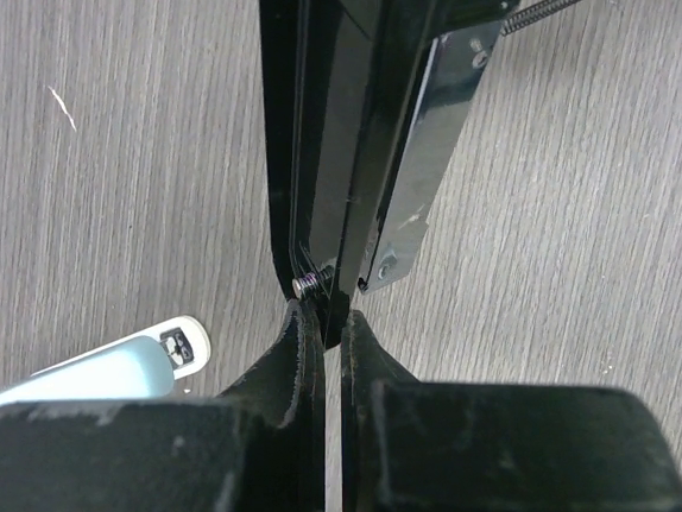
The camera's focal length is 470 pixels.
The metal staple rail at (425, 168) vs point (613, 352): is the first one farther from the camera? No
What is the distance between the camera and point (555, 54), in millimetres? 210 millimetres
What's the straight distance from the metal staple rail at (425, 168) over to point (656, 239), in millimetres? 174 millimetres
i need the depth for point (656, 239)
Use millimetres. 213 millimetres
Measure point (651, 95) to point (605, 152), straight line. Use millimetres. 31 millimetres
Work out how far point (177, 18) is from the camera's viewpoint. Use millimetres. 227 millimetres
